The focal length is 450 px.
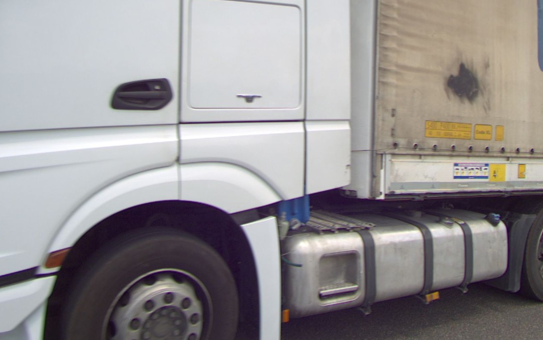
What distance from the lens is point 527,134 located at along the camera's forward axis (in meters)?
3.85

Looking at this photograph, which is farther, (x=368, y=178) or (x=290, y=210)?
(x=368, y=178)

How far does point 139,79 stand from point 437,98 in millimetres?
2267

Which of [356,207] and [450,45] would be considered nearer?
[356,207]

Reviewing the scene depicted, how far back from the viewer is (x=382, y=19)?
300 centimetres

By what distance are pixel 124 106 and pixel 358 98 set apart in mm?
1480

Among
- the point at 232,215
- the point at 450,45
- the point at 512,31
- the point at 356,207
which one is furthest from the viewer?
the point at 512,31

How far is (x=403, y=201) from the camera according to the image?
3136 millimetres

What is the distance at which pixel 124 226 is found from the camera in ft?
7.49

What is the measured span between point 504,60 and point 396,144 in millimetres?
1406

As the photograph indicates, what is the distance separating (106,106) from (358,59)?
1.60 meters

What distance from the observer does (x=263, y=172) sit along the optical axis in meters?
2.62

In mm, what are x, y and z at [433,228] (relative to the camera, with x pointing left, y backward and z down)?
(-1344, -3710, 463)

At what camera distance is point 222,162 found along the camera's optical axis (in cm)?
253

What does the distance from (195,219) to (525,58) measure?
320 centimetres

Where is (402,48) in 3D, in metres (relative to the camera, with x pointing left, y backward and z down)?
(-0.92, -3.10, -0.83)

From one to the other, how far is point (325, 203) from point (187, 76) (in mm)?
1145

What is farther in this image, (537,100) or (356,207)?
(537,100)

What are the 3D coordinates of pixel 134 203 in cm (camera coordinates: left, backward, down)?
(69, -228, 16)

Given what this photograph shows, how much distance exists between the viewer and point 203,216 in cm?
244

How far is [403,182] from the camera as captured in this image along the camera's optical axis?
315 centimetres

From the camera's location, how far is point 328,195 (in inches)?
112

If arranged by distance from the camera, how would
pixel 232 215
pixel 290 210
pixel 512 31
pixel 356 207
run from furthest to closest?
pixel 512 31
pixel 356 207
pixel 290 210
pixel 232 215
